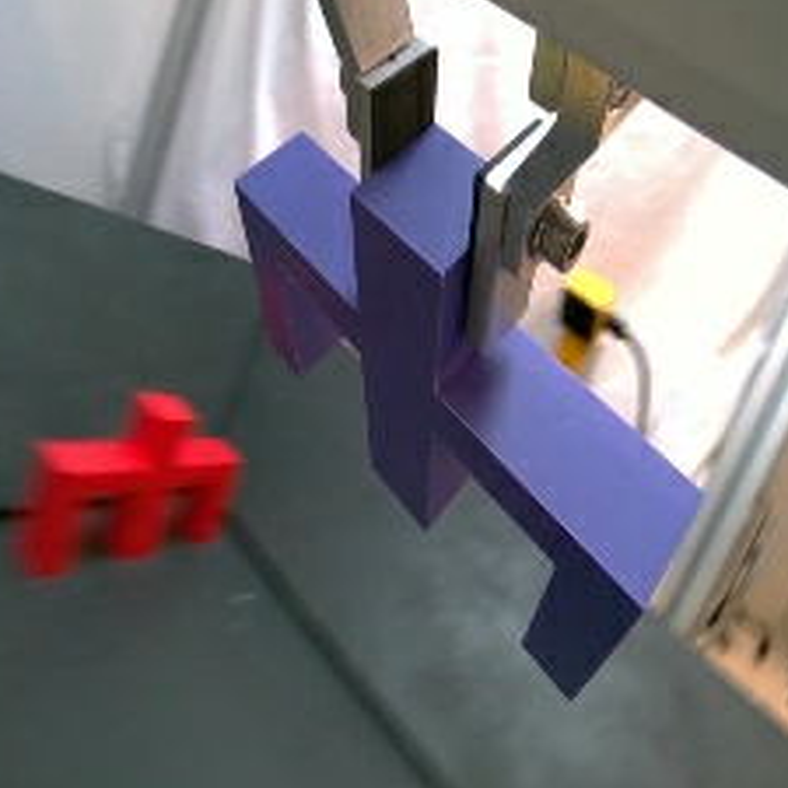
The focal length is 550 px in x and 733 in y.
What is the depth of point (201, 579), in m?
0.469
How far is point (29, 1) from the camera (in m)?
0.768
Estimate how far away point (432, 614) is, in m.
0.485
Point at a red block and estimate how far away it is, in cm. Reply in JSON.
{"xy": [159, 464], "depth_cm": 42.8}
